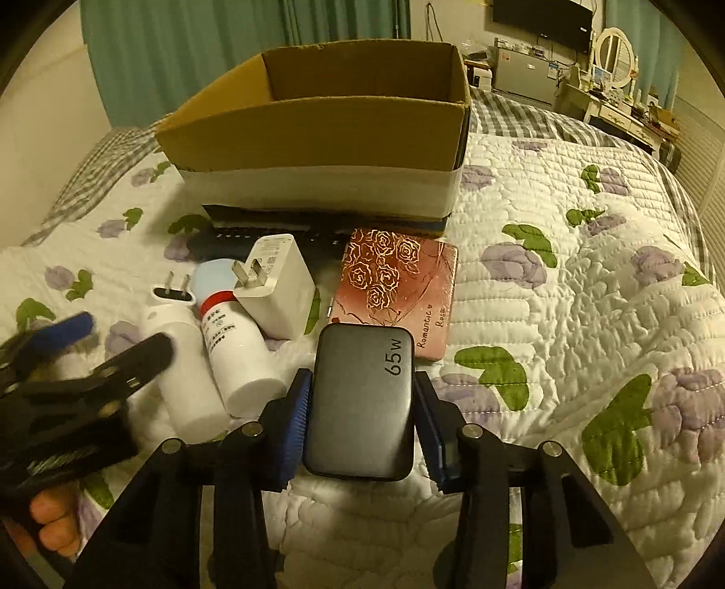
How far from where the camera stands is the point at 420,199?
16.6 cm

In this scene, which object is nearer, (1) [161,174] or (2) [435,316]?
(2) [435,316]

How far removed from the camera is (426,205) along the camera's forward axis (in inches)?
6.70

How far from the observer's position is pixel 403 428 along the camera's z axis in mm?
100

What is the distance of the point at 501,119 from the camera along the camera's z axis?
0.948 ft

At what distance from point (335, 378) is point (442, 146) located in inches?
5.00

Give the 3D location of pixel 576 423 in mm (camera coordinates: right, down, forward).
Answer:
(95, 53, 88)

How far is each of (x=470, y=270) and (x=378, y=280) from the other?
66 mm

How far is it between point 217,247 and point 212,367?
0.101 meters

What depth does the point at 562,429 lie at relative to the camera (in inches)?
3.71

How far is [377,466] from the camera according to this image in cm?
9.3

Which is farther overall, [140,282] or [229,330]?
[140,282]

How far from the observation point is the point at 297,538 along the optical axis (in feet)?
0.328

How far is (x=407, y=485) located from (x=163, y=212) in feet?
1.073

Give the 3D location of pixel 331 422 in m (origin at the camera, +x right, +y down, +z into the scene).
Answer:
(-0.012, 0.046, 0.102)

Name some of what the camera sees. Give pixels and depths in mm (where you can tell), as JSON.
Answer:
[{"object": "mirror", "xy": [611, 49]}, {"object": "red band", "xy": [217, 301]}, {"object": "pink rose-patterned case", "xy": [399, 290], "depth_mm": 154}]

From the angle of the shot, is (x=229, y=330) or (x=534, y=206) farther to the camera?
(x=534, y=206)

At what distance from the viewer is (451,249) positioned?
0.520 feet
